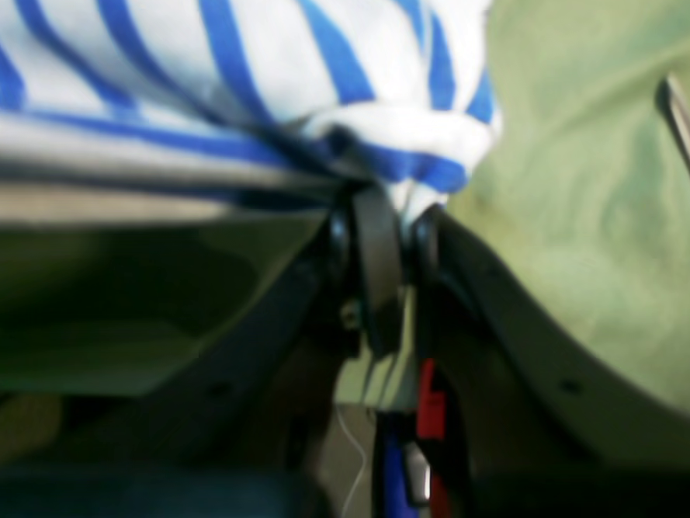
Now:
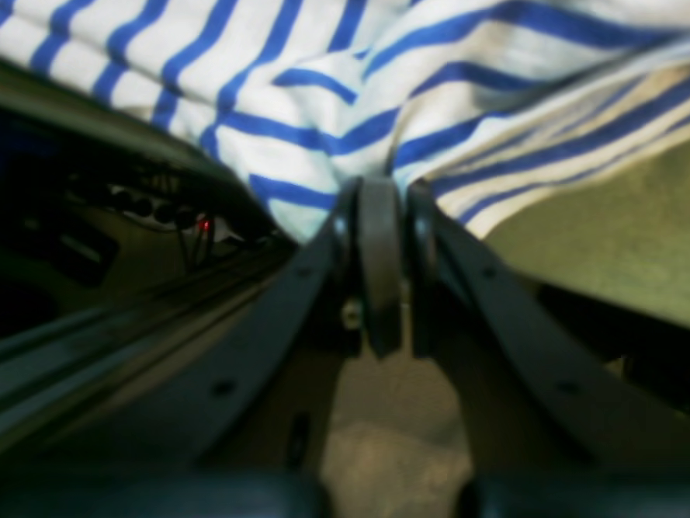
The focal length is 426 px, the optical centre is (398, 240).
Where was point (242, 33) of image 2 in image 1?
out of view
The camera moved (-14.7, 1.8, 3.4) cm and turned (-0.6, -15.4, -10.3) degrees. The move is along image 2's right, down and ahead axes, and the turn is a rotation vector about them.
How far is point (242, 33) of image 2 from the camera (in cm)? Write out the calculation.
Same point in image 1: out of view, so can't triangulate
Depth by eye: about 13.5 cm
